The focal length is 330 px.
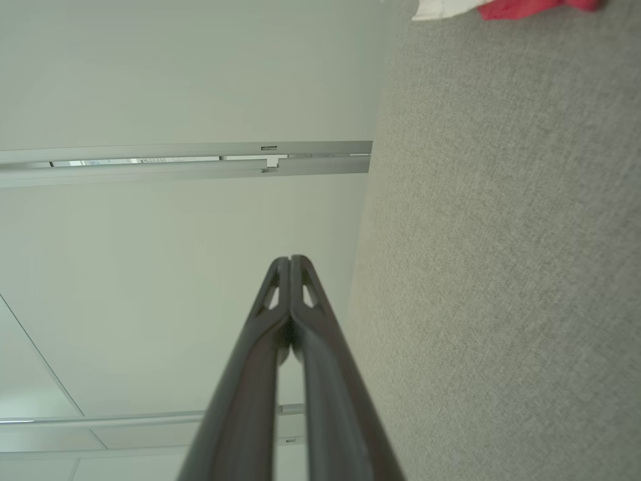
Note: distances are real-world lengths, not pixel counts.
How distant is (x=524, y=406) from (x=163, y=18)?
68.7cm

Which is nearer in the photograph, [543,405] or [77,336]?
[543,405]

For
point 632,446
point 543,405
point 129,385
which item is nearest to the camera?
point 632,446

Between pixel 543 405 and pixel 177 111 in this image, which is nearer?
pixel 543 405

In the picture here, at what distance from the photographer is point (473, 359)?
21.6 cm

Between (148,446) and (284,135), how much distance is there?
1.289 m

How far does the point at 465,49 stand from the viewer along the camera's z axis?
0.696ft

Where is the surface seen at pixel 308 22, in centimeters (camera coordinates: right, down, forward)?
(-2.1, -38.4, 57.2)

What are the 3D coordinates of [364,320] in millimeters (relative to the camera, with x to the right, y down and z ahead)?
(57, 104, 438)

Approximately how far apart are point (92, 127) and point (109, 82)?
0.320ft

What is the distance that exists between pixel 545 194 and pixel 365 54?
0.569 meters

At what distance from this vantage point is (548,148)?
15.8cm

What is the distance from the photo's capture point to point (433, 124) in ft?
0.830

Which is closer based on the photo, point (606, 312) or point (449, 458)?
point (606, 312)

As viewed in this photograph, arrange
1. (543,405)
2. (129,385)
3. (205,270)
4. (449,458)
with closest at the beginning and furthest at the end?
(543,405) → (449,458) → (205,270) → (129,385)

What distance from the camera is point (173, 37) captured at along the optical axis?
0.541 m

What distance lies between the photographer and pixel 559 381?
0.159 meters

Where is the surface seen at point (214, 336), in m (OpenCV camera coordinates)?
(-0.308, 0.281, 0.929)

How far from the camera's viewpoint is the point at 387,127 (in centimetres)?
35.1

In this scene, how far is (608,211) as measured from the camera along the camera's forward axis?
13.4 centimetres

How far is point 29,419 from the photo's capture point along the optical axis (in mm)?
1010

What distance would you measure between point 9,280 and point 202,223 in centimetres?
51.3

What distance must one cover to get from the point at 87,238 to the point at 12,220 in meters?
0.161
